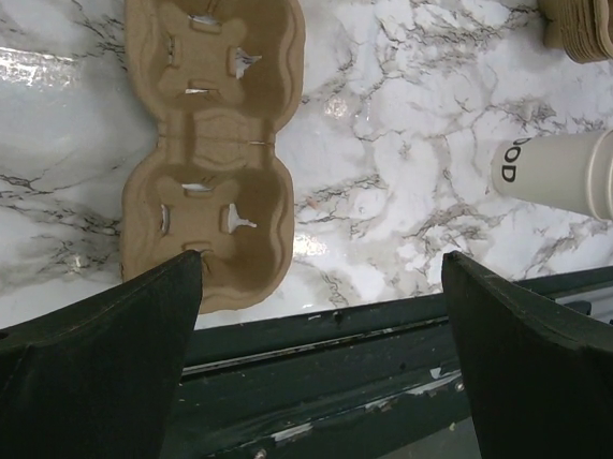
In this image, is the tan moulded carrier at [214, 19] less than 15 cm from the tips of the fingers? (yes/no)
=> No.
